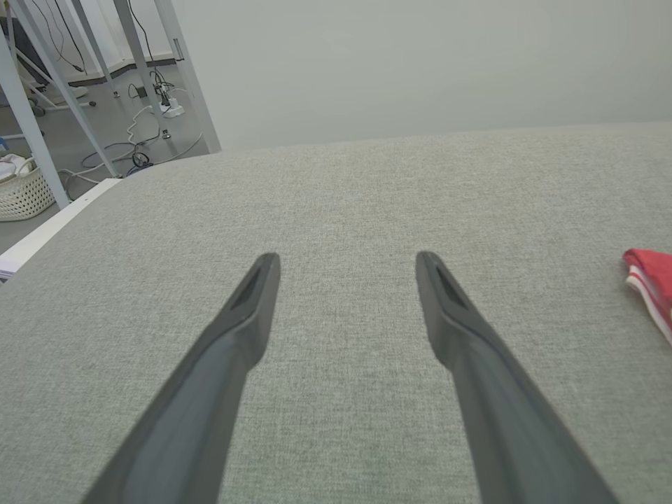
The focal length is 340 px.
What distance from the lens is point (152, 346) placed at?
20.8 centimetres

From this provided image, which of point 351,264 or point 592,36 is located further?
point 592,36

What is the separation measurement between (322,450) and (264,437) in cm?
2.8

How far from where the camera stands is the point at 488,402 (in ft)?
0.21

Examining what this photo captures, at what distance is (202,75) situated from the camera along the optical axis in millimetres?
601

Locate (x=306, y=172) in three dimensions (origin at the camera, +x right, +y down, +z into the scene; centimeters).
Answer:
(-3.0, -8.1, 34.3)

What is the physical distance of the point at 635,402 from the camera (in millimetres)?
152

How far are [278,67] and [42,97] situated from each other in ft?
8.73

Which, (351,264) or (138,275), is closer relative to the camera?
(351,264)

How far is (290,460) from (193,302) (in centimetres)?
12.2

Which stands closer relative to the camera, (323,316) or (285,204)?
(323,316)

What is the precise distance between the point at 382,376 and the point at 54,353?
8.24 inches

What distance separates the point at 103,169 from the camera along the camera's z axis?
1.34 m

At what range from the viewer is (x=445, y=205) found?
0.27 metres

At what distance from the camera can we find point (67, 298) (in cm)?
25.3

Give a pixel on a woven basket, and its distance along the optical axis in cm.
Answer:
(1, 194), 104.5 cm

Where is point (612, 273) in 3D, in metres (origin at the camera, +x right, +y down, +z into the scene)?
(0.165, 0.013, 0.200)

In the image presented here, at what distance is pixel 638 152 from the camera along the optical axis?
11.78 inches
